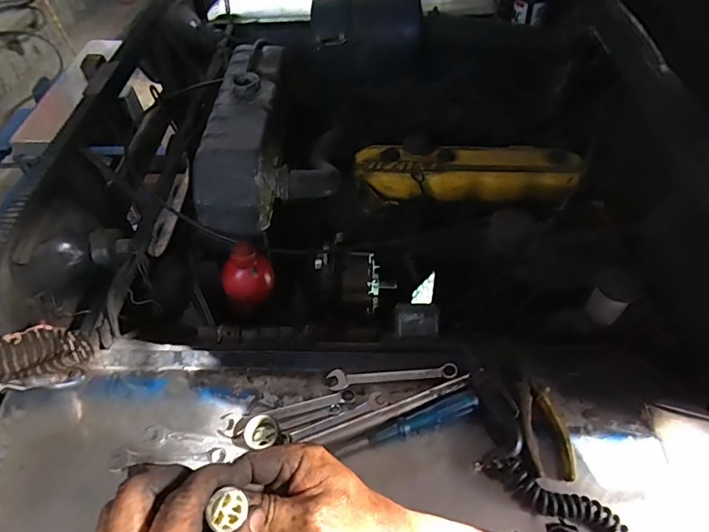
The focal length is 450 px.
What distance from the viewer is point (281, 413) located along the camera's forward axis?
0.570 metres

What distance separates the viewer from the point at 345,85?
3.402 ft

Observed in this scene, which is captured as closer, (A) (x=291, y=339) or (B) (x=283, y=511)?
(B) (x=283, y=511)

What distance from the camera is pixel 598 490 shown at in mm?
498

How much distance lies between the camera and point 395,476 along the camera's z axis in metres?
0.548

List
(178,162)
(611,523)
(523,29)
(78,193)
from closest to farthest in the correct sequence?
(611,523) < (78,193) < (178,162) < (523,29)

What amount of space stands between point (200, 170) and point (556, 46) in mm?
918

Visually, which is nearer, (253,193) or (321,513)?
(321,513)

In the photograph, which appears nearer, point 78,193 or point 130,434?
point 130,434

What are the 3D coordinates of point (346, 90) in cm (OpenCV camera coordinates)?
(-2.0, -40.4, 104.0)

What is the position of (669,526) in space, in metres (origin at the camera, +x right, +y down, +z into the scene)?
(0.598, 0.495, 0.857)

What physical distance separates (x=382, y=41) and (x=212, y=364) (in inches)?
31.70

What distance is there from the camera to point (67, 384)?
2.006ft

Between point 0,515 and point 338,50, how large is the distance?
98.4 cm

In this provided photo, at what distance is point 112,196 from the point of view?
0.836 m

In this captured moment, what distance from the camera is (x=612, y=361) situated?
66.6cm

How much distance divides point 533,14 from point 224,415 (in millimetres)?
1216

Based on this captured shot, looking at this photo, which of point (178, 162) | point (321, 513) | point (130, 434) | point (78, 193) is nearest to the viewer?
point (321, 513)

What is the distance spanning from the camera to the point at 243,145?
2.498 feet

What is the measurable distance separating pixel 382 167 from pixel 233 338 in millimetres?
471

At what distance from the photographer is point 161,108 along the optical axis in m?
1.095

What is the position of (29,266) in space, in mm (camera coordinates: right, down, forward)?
(-458, 1, 635)

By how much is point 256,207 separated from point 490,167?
20.43 inches
